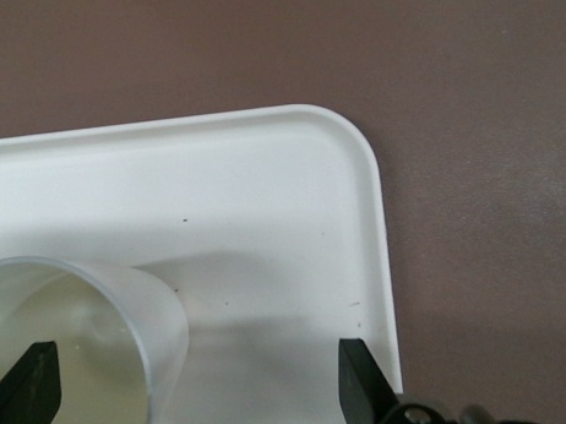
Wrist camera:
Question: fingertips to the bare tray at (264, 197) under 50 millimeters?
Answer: nope

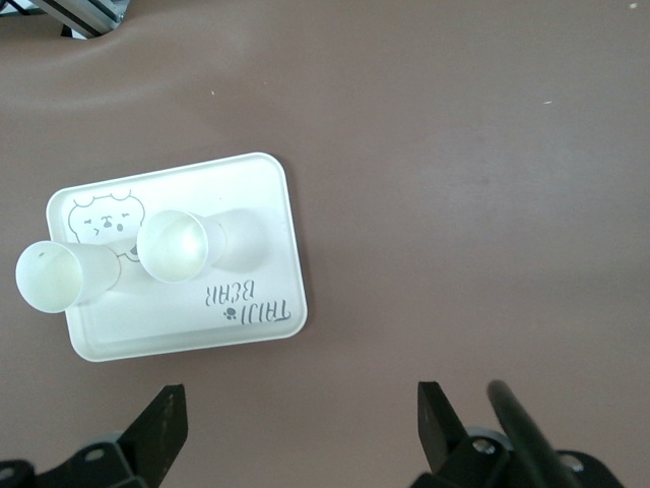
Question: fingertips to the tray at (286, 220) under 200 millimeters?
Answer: nope

